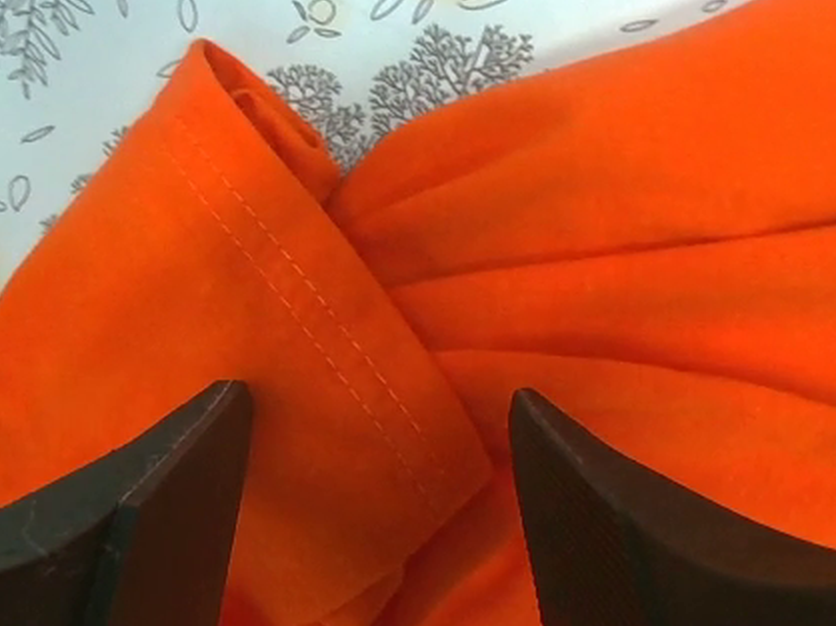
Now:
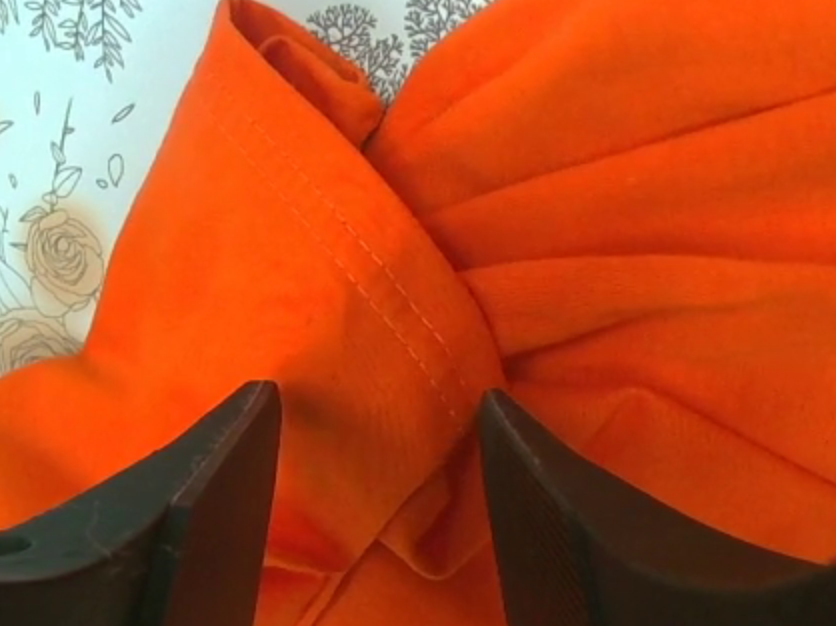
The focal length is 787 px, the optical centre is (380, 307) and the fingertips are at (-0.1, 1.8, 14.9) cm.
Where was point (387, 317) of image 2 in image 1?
[350, 385]
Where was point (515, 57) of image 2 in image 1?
[489, 152]
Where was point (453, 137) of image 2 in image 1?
[417, 218]
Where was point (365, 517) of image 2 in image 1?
[306, 593]
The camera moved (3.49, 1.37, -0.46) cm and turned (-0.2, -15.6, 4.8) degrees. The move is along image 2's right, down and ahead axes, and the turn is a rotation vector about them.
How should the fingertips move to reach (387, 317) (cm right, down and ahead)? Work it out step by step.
In image 1: (350, 385)
Lens distortion: small
With the camera's turn undone = (350, 385) rotated by (0.2, 15.6, -4.8) degrees = (574, 377)
Parallax in x = 574 - 387 = 187 px
Pixels from centre = 574 - 380 = 194 px
Depth = (focal length * move right - pixels from centre * move ahead) / parallax = (787 * 3.49 - 194 * (-0.46)) / 187 = (2746.63 - (-89.24)) / 187 = 2835.87 / 187 = 15.2 cm
Right of the camera = (x - centre x) * depth / focal length = (387 - 380) * 15.2 / 787 = 0.1 cm
Down from the camera = (y - centre y) * depth / focal length = (317 - 307) * 15.2 / 787 = 0.2 cm
Offset = (right, down, depth) - fingertips = (0.1, 0.2, 15.2) - (-0.1, 1.8, 14.9) = (0.2, -1.6, 0.3) cm
Between the fingers? maybe
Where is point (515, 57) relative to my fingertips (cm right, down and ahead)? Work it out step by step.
In image 1: (489, 152)
Lens distortion: small
With the camera's turn undone = (489, 152) rotated by (0.2, 15.6, -4.8) degrees = (707, 118)
Parallax in x = 707 - 515 = 192 px
Pixels from centre = 707 - 380 = 327 px
Depth = (focal length * move right - pixels from centre * move ahead) / parallax = (787 * 3.49 - 327 * (-0.46)) / 192 = (2746.63 - (-150.42)) / 192 = 2897.05 / 192 = 15.1 cm
Right of the camera = (x - centre x) * depth / focal length = (515 - 380) * 15.1 / 787 = 2.6 cm
Down from the camera = (y - centre y) * depth / focal length = (57 - 307) * 15.1 / 787 = -4.8 cm
Offset = (right, down, depth) - fingertips = (2.6, -4.8, 15.1) - (-0.1, 1.8, 14.9) = (2.7, -6.6, 0.2) cm
Between the fingers? no
